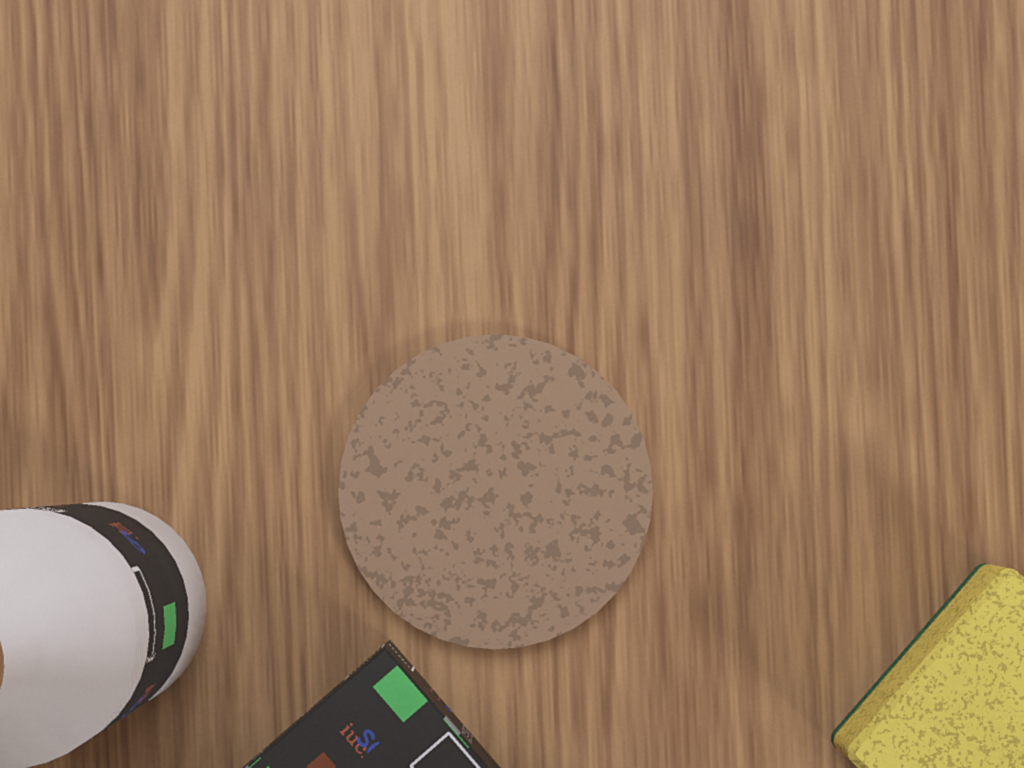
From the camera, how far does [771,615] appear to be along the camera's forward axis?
725 mm

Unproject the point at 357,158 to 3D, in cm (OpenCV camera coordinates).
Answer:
(-4.5, -6.5, 72.9)

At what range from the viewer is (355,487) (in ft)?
2.37

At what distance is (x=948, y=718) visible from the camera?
2.248 feet

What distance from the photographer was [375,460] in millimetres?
722

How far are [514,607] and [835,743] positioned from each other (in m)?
0.10

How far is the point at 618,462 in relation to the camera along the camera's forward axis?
2.370ft

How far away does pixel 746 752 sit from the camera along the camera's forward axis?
72.4 cm

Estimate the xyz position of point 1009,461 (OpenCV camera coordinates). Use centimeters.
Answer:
(14.3, 2.2, 72.6)

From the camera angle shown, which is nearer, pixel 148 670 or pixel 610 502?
pixel 148 670

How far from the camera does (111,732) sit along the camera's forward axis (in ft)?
2.38

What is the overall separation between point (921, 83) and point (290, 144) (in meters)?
0.18

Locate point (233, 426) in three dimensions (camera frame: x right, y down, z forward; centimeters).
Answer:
(-8.0, 1.2, 72.7)

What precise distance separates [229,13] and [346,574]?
0.17m

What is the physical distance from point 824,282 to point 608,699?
135mm

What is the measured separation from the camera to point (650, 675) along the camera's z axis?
2.376 ft

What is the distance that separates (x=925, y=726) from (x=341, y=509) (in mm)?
174

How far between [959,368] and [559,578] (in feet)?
0.43

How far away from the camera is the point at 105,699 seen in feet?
1.90

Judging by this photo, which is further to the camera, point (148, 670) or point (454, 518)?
point (454, 518)

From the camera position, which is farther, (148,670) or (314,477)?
(314,477)
